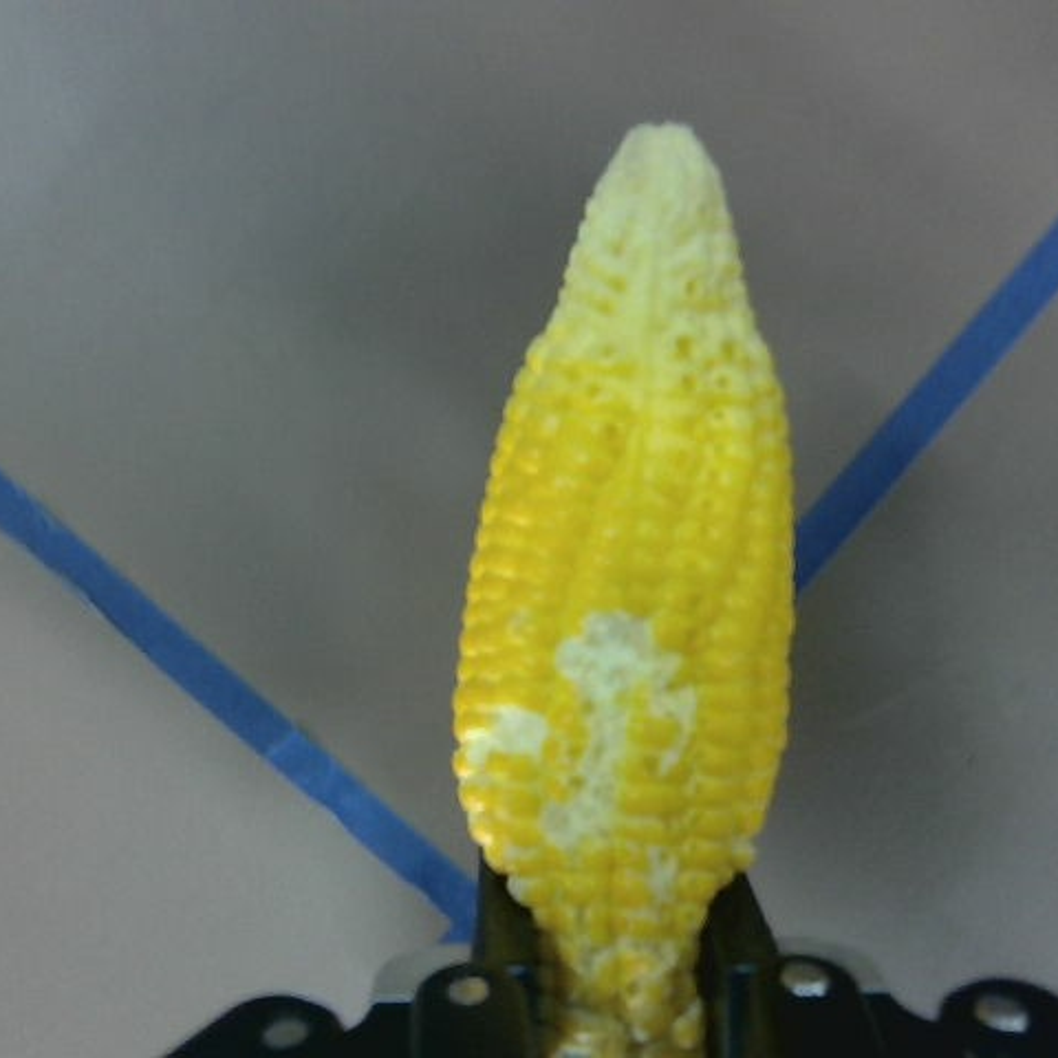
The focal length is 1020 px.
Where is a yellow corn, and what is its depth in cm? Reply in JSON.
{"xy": [631, 596], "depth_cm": 13.3}
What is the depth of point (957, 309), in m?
0.212
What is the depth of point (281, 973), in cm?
22.9
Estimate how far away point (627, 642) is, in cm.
13.2
